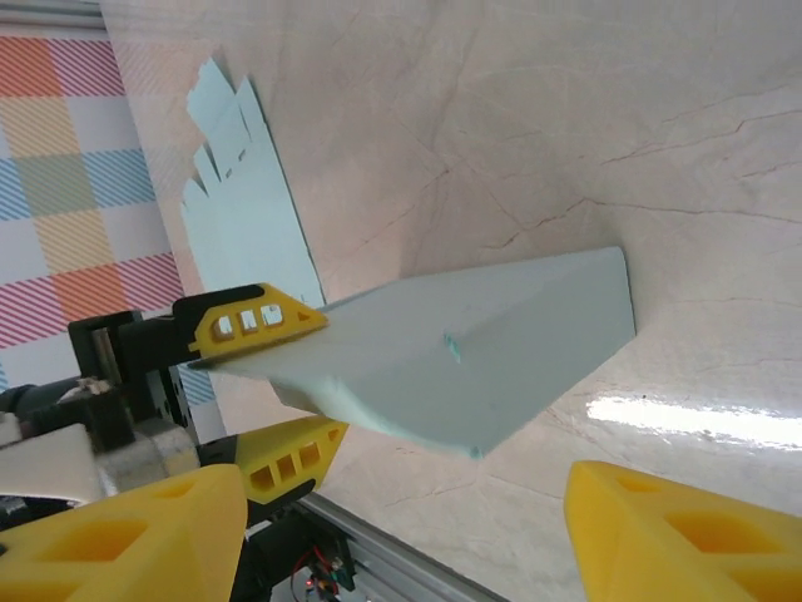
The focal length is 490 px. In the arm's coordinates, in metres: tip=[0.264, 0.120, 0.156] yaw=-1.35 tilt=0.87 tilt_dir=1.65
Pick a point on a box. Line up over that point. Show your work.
Box: at (501, 340)
Spot straight below the gripper: (706, 303)
Offset right in the picture ≈ -0.028 m
Offset up in the picture ≈ 0.001 m
Picture right, in the arm's axes = (cos(yaw), sin(yaw)) = (cos(-1.35), sin(-1.35)) = (0.219, -0.976)
Picture up, in the arm's axes = (-sin(yaw), cos(yaw)) = (0.976, 0.219)
Move = offset right * picture right + offset up * picture up = -0.028 * (0.219, -0.976) + 0.001 * (0.976, 0.219) = (-0.005, 0.028) m
New position = tip + move = (0.264, 0.120) + (-0.005, 0.028) = (0.259, 0.148) m
Length of the move = sqrt((-0.005)^2 + 0.028^2) = 0.028 m
Lined up already (within 0.02 m)? 0.028 >= 0.02, so no
